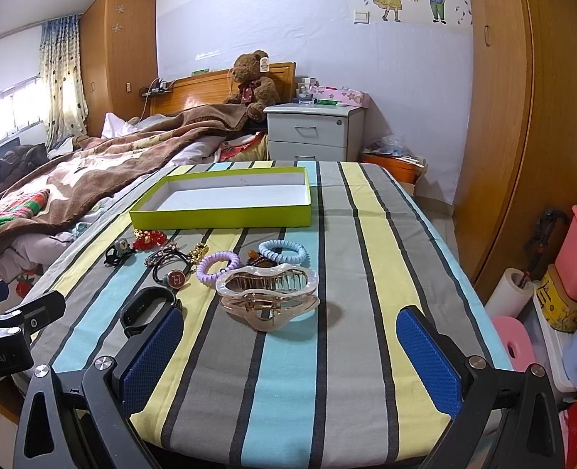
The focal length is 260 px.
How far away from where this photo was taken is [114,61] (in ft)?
4.691

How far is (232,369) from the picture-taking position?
0.179 meters

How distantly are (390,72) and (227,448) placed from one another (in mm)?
1618

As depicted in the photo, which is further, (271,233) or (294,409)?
(271,233)

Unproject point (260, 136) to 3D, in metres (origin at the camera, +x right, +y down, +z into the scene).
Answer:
(-0.142, -0.504, 1.238)

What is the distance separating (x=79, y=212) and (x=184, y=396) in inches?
25.78

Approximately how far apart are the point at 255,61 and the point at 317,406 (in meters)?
1.485

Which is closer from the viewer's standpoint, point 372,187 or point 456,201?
point 372,187

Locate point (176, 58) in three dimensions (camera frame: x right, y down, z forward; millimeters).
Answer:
(-994, -1567, 1713)

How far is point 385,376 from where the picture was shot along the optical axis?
0.166 metres

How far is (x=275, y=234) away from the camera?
0.340 metres

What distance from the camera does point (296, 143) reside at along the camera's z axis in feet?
3.761

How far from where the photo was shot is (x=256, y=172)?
1.526 ft

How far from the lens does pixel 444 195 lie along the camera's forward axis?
53.68 inches

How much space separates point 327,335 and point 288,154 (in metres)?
1.097

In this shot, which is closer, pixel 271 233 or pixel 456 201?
pixel 271 233

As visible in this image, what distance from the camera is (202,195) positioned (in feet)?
1.477
